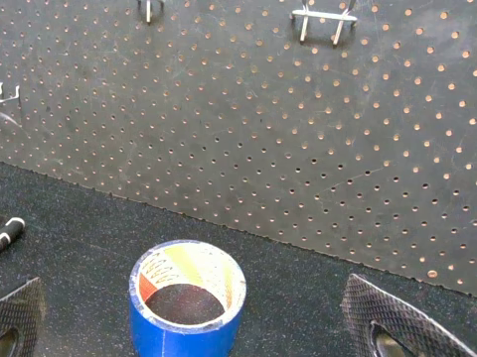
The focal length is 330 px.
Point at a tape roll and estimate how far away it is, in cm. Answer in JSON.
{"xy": [184, 268], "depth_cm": 29.6}
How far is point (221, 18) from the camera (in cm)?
31.5
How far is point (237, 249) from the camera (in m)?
0.362
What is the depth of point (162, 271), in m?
0.286
